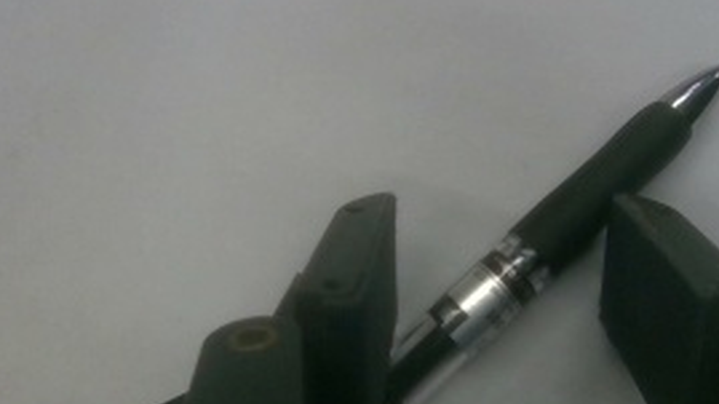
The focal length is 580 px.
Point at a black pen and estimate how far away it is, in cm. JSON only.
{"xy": [554, 231], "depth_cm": 10.4}
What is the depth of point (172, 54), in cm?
13.4
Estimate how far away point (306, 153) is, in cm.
12.5
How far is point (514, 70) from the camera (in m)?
0.129
